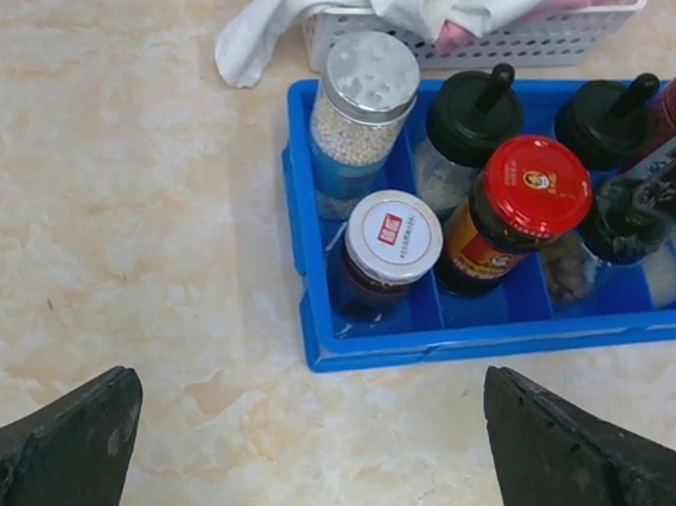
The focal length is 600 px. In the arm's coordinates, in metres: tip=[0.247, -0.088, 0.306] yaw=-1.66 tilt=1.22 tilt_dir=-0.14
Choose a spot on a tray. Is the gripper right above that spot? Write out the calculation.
Tray: at (354, 343)
Where the gripper would land: (246, 471)
Gap right in the picture ≈ 0.059 m
Gap up in the picture ≈ 0.071 m
Picture right, in the arm's axes = (cos(yaw), sin(yaw)) = (cos(-1.66), sin(-1.66)) = (-0.089, -0.996)
Picture up, in the arm's axes = (-sin(yaw), cos(yaw)) = (0.996, -0.089)
Move = gap right * picture right + gap up * picture up = 0.059 * (-0.089, -0.996) + 0.071 * (0.996, -0.089) = (0.065, -0.065) m
Target = tip + move = (0.247, -0.088) + (0.065, -0.065) = (0.312, -0.153) m
Distance to move = sqrt(0.065^2 + (-0.065)^2) = 0.092 m
Lined up (within 0.02 m)? 0.092 >= 0.02, so no
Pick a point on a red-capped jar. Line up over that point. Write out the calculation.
Red-capped jar: at (527, 205)
Where the gripper would land: (246, 471)
Gap right in the picture ≈ 0.151 m
Gap up in the picture ≈ 0.141 m
Picture right, in the arm's axes = (cos(yaw), sin(yaw)) = (cos(-1.66), sin(-1.66)) = (-0.089, -0.996)
Picture up, in the arm's axes = (-sin(yaw), cos(yaw)) = (0.996, -0.089)
Move = gap right * picture right + gap up * picture up = 0.151 * (-0.089, -0.996) + 0.141 * (0.996, -0.089) = (0.127, -0.163) m
Target = tip + move = (0.247, -0.088) + (0.127, -0.163) = (0.374, -0.251) m
Distance to move = sqrt(0.127^2 + (-0.163)^2) = 0.207 m
Lined up already (within 0.02 m)? 0.207 >= 0.02, so no
